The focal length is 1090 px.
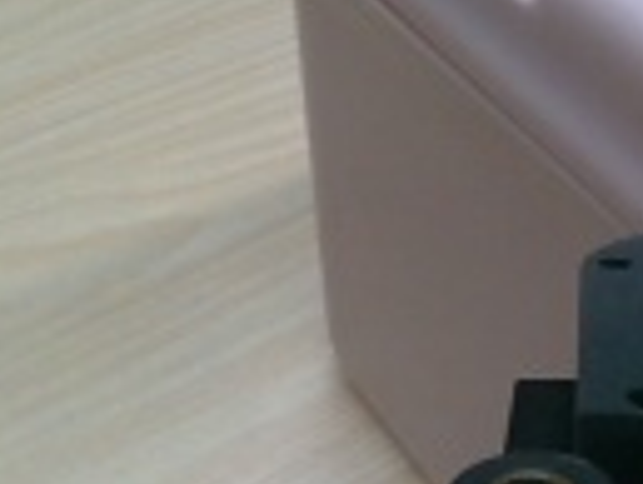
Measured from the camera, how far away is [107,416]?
0.278 meters

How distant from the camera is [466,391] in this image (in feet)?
0.701

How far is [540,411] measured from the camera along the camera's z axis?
0.089 m

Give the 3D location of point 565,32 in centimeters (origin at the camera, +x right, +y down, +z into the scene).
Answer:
(3.3, -2.8, 14.3)

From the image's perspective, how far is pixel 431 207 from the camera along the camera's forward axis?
0.636 ft

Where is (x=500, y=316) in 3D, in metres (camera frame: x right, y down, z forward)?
(0.031, 0.013, 0.187)

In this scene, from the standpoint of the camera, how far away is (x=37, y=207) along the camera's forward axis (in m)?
0.333

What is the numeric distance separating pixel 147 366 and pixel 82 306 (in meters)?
0.028

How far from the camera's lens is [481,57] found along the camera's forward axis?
0.517 ft

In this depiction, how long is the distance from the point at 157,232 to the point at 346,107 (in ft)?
0.418

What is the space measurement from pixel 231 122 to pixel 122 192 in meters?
0.043

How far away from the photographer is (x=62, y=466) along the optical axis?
0.269 metres

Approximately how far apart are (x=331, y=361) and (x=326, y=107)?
89mm

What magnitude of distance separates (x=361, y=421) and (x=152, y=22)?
186 millimetres

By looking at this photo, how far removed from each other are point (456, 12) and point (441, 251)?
0.171 feet

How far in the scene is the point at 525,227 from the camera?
16.7cm

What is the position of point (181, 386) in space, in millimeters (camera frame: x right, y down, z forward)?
(-32, 36, 283)

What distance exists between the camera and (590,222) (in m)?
0.148
